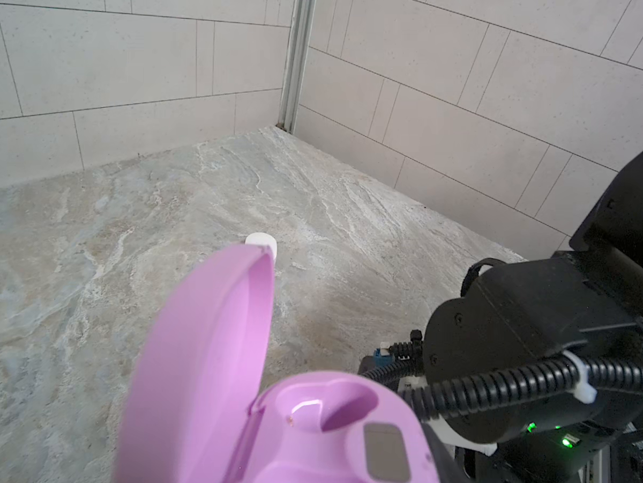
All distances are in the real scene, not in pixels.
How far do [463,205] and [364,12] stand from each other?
41.4 cm

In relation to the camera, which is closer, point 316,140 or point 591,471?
point 591,471

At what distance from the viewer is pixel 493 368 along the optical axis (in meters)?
0.14

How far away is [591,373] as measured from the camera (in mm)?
119

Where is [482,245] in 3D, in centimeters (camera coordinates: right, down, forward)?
(28.6, 0.7, 62.8)

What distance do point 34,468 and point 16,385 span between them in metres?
0.07

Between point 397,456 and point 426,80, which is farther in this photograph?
point 426,80

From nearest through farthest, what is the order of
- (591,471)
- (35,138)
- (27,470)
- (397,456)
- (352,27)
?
(397,456) < (27,470) < (591,471) < (35,138) < (352,27)

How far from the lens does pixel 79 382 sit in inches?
12.19

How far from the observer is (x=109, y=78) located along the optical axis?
547 mm

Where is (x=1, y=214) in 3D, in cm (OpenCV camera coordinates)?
(-38.3, -3.1, 44.2)

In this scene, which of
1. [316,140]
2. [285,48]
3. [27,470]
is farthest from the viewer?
[316,140]

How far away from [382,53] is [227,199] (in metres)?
0.42

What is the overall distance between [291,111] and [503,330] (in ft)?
2.72

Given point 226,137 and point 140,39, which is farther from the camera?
point 226,137

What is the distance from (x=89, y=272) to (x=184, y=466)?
40.2 cm

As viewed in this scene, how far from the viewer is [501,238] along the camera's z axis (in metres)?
0.71

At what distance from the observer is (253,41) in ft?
2.37

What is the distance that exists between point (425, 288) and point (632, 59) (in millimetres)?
438

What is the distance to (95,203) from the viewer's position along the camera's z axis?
1.628 ft

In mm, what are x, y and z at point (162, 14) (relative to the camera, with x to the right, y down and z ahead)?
(-247, -330, 561)

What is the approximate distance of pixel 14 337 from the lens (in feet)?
1.08

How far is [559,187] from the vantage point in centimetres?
61.7
